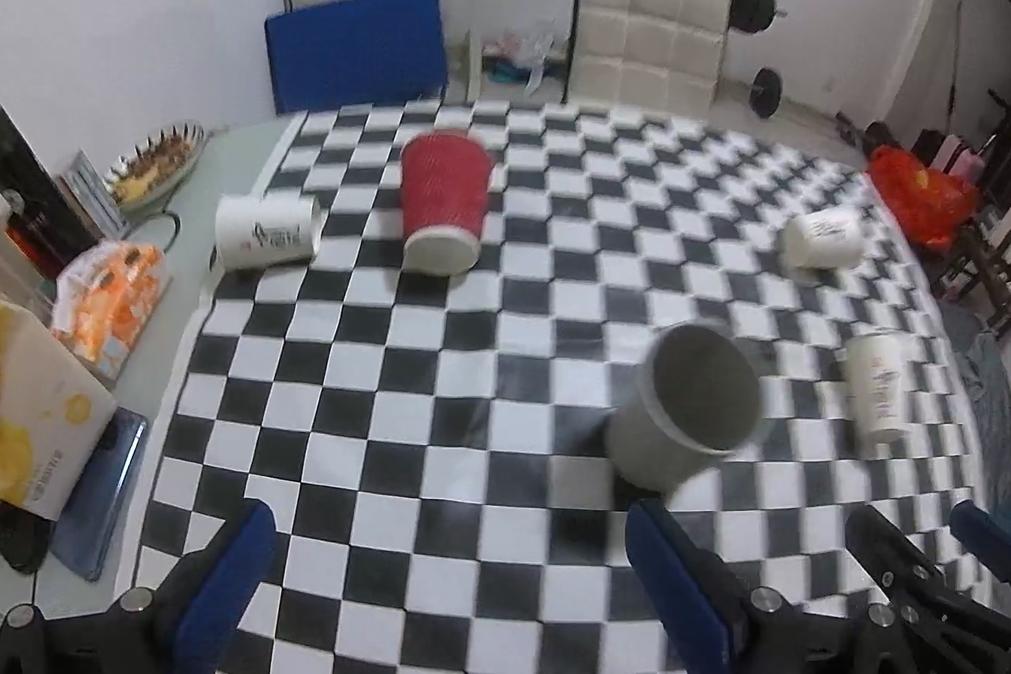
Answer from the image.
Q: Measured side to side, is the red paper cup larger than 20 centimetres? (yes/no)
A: No
